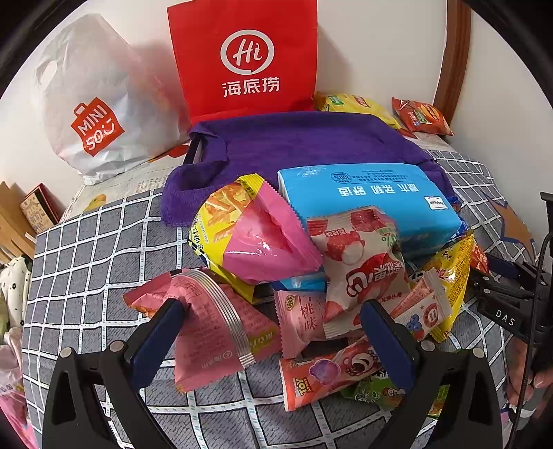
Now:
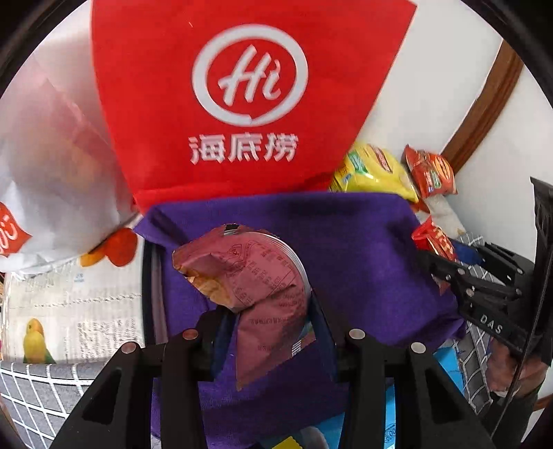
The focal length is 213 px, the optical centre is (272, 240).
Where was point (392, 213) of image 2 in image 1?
[367, 125]
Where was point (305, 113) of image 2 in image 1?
[278, 64]
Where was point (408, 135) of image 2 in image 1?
[392, 91]
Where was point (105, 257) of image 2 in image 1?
[167, 155]
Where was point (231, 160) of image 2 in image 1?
[244, 93]
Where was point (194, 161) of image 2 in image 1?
[225, 96]
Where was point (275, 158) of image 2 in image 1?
[269, 90]
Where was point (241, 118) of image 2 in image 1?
[246, 71]
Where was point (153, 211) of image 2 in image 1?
[202, 122]
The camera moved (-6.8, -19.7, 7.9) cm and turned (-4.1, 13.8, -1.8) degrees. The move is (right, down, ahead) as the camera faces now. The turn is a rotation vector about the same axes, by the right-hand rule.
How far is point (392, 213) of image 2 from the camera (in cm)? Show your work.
Same point in image 1: (367, 125)
Lens distortion: too large to triangulate
Estimated depth ~ 26.6 cm
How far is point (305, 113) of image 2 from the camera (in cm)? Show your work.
Same point in image 1: (278, 64)
Lens distortion: too large to triangulate
Estimated depth ~ 15.3 cm
